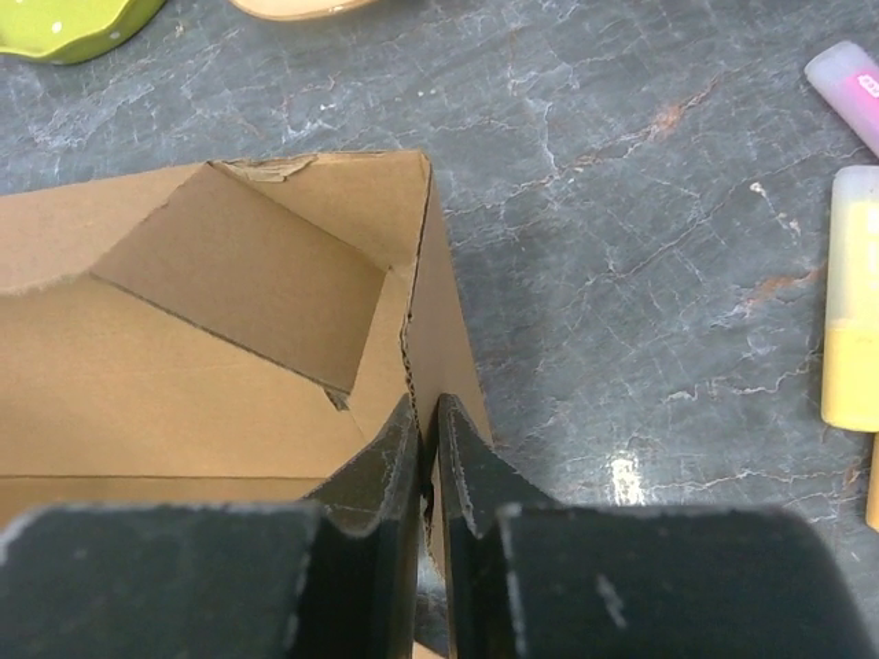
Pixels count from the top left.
remaining end effector advance to the green plate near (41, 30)?
Answer: 31.9 cm
How far must the fingertips go to be at the box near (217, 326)?
Answer: 5.9 cm
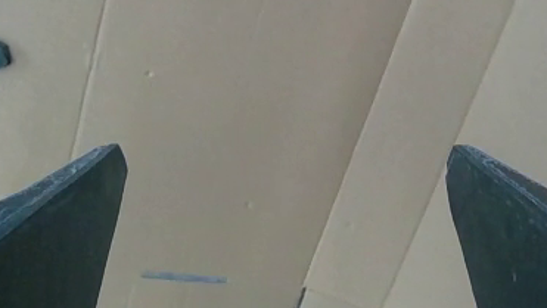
remaining end effector advance to the box near (258, 2)?
Answer: 16.9 cm
